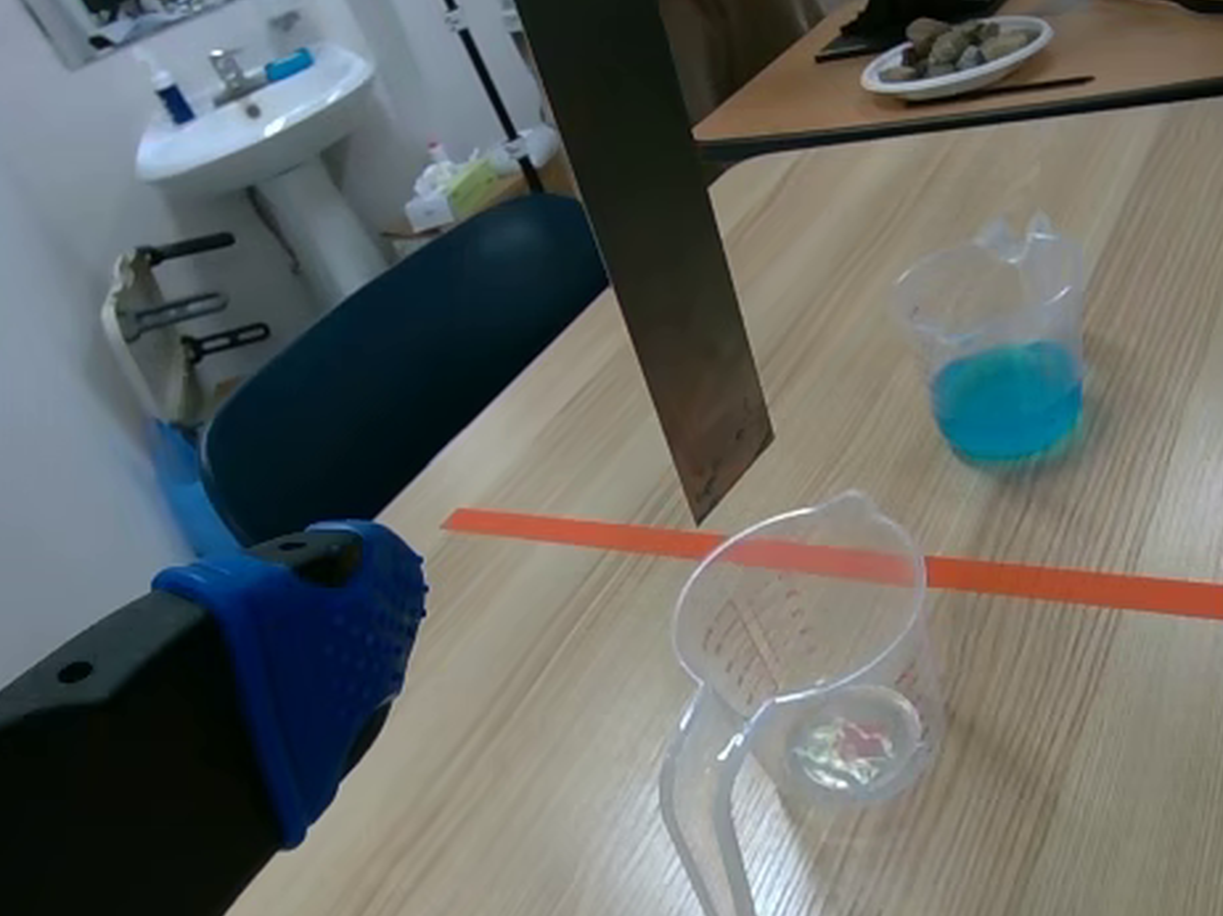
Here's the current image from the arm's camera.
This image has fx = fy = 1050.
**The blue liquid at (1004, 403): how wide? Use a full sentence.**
The real-world width of the blue liquid at (1004, 403) is close to 7cm.

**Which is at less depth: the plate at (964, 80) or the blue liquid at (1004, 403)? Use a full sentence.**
Comparing the plate at (964, 80) with the blue liquid at (1004, 403), the nearer to the camera is the blue liquid.

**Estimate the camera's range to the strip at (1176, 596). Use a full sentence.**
The strip at (1176, 596) appears at a camera distance of 43cm.

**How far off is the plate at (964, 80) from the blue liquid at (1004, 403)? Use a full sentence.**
The segment joining the blue liquid at (1004, 403) and the plate at (964, 80) has a length of 54cm.

